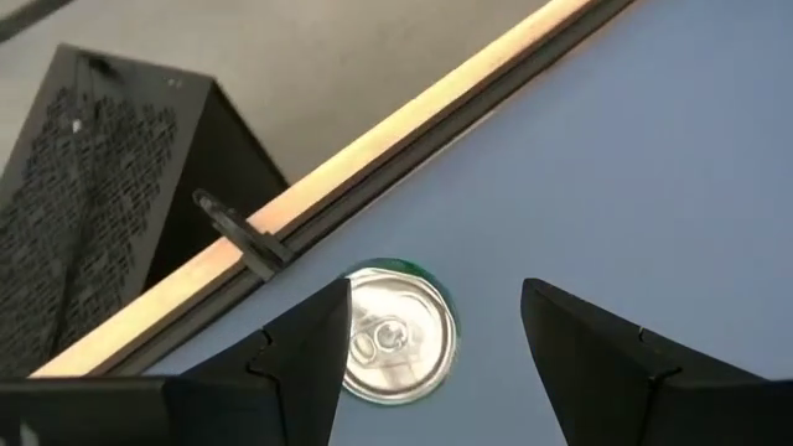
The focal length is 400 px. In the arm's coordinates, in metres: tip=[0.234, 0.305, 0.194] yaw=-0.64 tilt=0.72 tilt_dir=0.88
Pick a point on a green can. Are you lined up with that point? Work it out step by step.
Green can: at (390, 335)
Where the gripper would land, going straight down: (420, 325)
Offset right in the image ≈ -0.012 m
Offset up in the image ≈ -0.004 m
Image right, in the arm's axes = (cos(yaw), sin(yaw)) = (cos(-0.64), sin(-0.64)) = (0.802, -0.597)
Image up, in the arm's axes = (-sin(yaw), cos(yaw)) = (0.597, 0.802)
Move = offset right * image right + offset up * image up = -0.012 * (0.802, -0.597) + (-0.004) * (0.597, 0.802) = (-0.012, 0.004) m
New position = tip + move = (0.234, 0.305) + (-0.012, 0.004) = (0.222, 0.309) m
Length of the move = sqrt((-0.012)^2 + 0.004^2) = 0.013 m
Lined up (within 0.02 m)? 0.013 < 0.02, so yes
